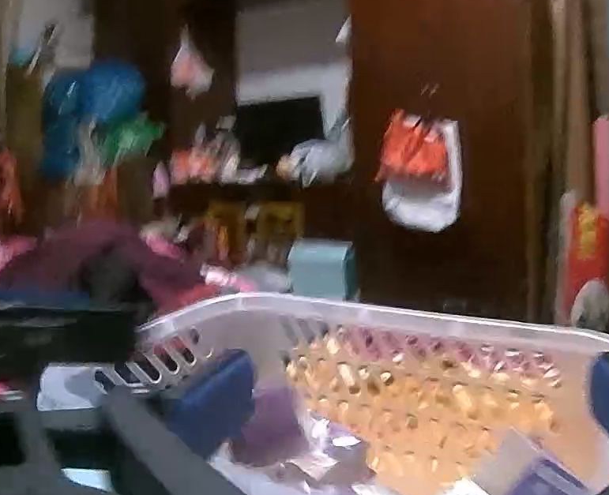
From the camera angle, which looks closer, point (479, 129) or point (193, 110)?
point (479, 129)

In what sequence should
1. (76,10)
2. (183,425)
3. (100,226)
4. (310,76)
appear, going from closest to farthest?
1. (183,425)
2. (100,226)
3. (310,76)
4. (76,10)

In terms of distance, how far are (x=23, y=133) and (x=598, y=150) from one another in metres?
3.31

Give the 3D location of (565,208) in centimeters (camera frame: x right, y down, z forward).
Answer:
(109.9, -16.0, 231.3)

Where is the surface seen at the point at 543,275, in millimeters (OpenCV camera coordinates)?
(1004, 128, 2350)

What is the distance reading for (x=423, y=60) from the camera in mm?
2333

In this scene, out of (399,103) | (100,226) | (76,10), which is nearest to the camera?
(100,226)

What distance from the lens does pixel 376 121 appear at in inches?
98.94

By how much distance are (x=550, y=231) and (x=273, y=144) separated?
151.4cm

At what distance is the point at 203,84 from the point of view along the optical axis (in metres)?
3.29

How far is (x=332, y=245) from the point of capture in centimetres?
271.6

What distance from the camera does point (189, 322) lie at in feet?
1.27

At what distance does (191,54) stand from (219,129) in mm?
470

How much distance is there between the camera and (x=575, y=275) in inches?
90.09

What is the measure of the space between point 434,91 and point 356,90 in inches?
14.64

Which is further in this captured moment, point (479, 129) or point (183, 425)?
point (479, 129)

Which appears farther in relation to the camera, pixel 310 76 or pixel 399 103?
pixel 310 76

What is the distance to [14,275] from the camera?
1.21 metres

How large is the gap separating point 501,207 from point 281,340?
203.7 centimetres

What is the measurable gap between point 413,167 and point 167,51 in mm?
1671

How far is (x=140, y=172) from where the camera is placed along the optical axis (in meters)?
3.18

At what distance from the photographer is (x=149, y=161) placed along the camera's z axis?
3.21m

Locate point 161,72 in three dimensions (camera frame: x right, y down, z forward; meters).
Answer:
(-0.848, -0.980, 3.215)
